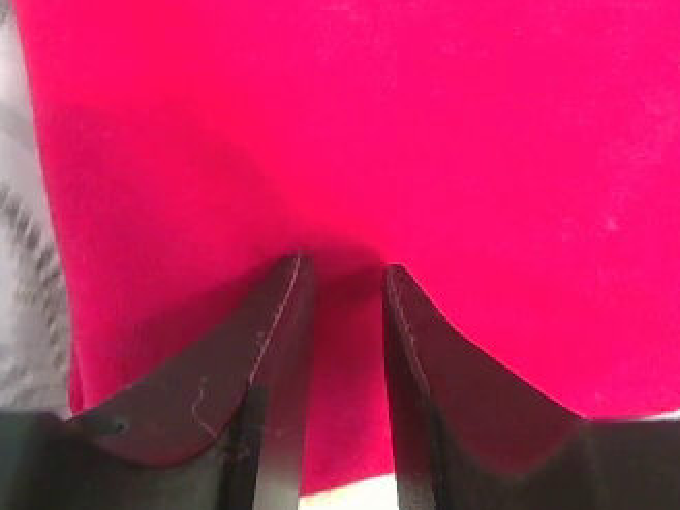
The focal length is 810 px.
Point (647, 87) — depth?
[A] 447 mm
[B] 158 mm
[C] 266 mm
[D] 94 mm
[B]
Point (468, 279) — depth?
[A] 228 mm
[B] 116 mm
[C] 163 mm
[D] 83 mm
[C]
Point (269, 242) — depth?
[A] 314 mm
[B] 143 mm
[B]
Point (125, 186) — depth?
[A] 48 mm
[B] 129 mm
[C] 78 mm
[B]
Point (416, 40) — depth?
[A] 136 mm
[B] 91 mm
[A]
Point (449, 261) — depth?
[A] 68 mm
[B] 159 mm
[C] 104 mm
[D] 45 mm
[B]
